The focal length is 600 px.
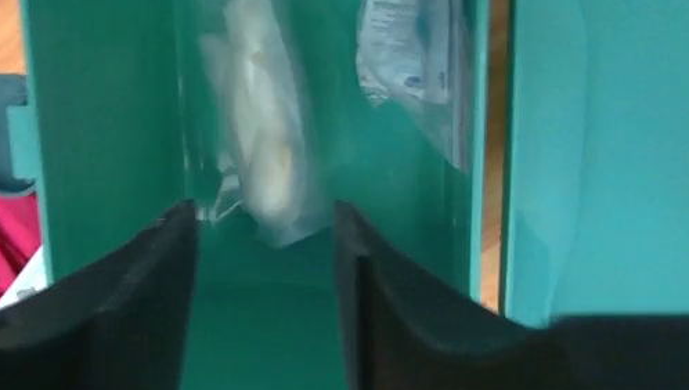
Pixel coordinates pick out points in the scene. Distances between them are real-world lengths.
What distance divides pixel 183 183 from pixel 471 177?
0.195m

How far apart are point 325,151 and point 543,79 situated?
14.4cm

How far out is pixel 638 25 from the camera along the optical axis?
0.672 ft

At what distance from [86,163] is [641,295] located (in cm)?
21.7

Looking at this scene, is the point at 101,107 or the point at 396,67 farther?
the point at 396,67

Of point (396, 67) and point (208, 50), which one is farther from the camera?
point (208, 50)

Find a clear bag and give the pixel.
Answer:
(267, 115)

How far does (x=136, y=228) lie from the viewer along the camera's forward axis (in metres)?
0.279

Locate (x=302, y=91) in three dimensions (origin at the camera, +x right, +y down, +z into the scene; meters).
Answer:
(-0.022, -0.054, 0.305)

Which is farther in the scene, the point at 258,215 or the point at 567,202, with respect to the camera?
the point at 258,215

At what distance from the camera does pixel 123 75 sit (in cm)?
26.0

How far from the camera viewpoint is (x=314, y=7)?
0.983ft

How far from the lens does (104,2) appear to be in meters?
0.238

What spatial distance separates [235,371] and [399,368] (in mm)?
196

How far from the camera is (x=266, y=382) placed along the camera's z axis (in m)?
0.247

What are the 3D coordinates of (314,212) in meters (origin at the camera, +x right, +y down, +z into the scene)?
(-0.017, 0.009, 0.327)

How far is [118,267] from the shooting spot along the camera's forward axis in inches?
3.83

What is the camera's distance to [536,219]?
0.207 m
